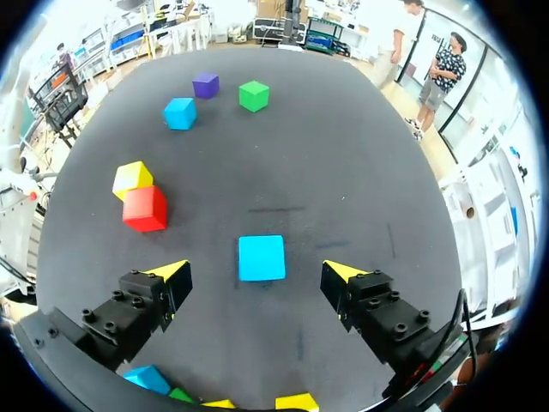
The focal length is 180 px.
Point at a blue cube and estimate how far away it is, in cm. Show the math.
Pixel: (262, 256)
Endpoints: (238, 258), (285, 258)
Apparent size = 285 - 238 = 47 px
True size ≈ 3.1 cm
Distance = focal length · true size / apparent size = 180 · 3.1 / 47 = 11.9 cm
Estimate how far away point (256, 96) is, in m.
0.21
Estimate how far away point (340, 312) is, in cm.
7.3
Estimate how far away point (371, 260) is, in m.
0.15
